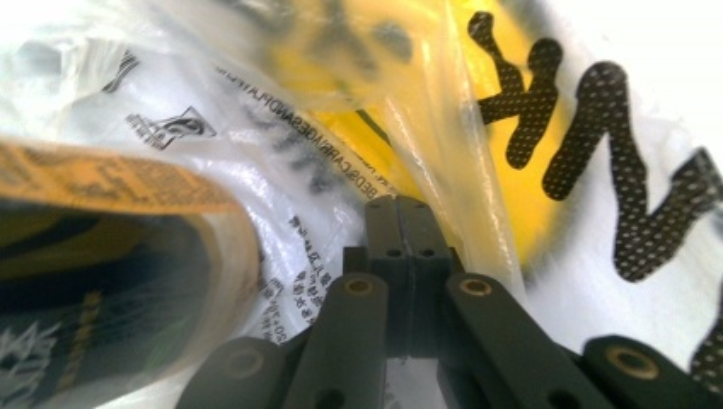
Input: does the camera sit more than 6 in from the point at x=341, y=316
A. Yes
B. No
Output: B
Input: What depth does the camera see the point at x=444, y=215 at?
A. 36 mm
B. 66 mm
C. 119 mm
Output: C
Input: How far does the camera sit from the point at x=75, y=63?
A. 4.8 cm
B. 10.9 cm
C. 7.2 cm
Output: B
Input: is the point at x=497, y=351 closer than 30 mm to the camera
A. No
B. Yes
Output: A
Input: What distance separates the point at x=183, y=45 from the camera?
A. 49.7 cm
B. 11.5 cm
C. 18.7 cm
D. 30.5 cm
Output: B
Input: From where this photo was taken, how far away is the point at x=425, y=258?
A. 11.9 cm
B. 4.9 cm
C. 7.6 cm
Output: C
